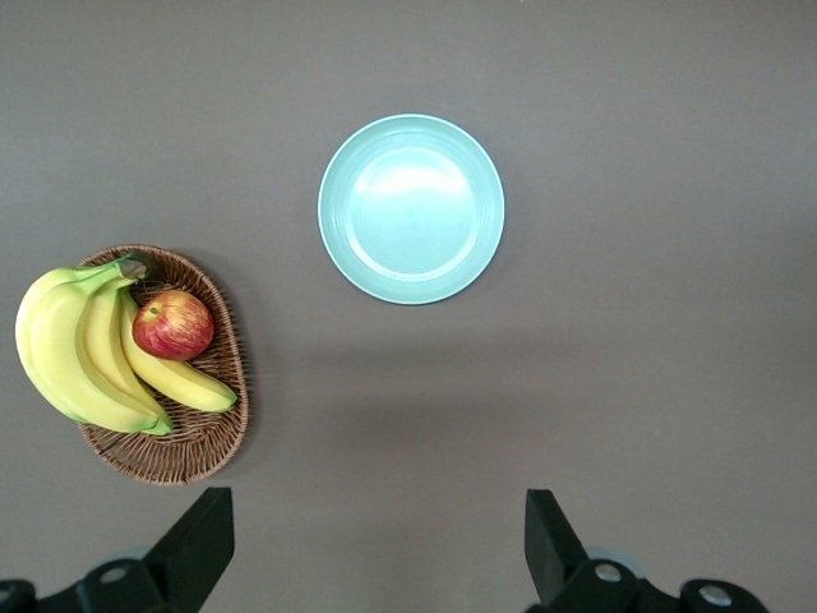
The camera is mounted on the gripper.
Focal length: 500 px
The vector from the basket at 206,439 to the plate at 412,198 has a length of 36.8 centimetres.
For the plate at 412,198, the width is 19.7 centimetres.
In reality, the red apple is 7.6 centimetres wide.
The red apple appears at a camera distance of 49.9 centimetres.
